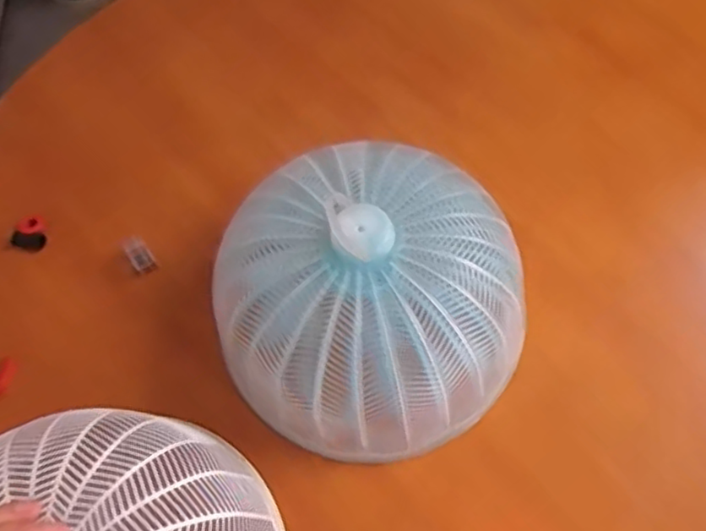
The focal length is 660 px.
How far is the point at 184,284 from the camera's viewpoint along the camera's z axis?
58.8 centimetres

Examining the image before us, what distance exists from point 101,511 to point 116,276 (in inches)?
9.78

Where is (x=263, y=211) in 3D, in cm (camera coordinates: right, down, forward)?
(-6.4, -3.9, 48.5)

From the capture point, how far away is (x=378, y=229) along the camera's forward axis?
0.443 m

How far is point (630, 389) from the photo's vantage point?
516mm

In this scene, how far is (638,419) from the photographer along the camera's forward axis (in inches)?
19.71

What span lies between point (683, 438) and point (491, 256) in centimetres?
20.5

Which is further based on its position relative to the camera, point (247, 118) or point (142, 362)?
point (247, 118)

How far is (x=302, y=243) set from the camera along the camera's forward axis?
1.484ft

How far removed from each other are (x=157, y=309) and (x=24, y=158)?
0.215 meters

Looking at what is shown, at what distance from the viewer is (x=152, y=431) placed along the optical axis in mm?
433

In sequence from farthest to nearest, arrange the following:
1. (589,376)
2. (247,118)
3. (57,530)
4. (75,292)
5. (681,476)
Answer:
(247,118), (75,292), (589,376), (681,476), (57,530)

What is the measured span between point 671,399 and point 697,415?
2.2 cm

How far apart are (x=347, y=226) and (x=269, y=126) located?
0.292 meters

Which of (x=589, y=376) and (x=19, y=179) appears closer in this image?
(x=589, y=376)

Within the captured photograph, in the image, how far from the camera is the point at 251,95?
0.693 meters

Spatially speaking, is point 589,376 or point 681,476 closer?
point 681,476

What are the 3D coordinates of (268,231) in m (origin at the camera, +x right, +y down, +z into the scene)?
(-0.059, -0.024, 0.468)

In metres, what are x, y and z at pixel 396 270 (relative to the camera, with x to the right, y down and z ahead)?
(0.030, 0.003, 0.443)

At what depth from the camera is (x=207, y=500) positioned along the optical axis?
40.3 cm

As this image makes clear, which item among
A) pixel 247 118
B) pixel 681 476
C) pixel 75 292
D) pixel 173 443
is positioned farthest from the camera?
pixel 247 118

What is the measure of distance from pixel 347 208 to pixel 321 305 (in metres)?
0.068

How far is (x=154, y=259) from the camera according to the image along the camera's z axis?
58.0 centimetres
